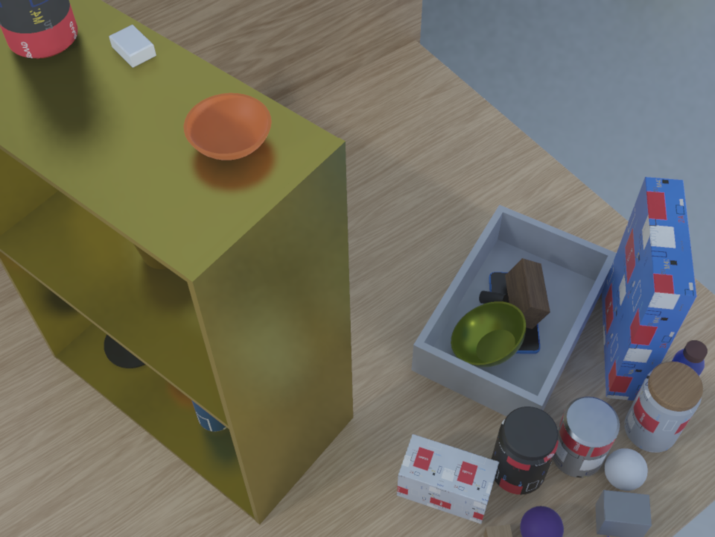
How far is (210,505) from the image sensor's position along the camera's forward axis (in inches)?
49.08

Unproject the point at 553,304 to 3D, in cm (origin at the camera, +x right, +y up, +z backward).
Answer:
(31.1, -5.7, -143.0)

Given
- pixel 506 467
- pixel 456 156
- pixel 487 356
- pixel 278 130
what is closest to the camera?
pixel 278 130

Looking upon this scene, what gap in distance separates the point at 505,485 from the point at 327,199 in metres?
0.559

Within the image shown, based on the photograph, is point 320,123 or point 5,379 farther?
point 320,123

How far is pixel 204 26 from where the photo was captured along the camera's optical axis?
1442 mm

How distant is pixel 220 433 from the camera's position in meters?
1.301

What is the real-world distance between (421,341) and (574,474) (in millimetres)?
281

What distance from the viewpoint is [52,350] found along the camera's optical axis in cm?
136.4

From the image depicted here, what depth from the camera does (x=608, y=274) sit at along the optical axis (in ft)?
4.595

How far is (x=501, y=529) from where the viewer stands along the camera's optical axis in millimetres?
1190

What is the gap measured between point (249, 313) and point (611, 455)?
62.1 centimetres

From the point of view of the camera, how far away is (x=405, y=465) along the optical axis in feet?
3.931

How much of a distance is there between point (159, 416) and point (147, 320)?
0.951 ft

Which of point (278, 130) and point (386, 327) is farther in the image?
point (386, 327)

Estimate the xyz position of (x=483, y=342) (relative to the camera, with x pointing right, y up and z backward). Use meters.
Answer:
(0.193, -0.114, -1.383)

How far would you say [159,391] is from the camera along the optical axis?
4.398ft
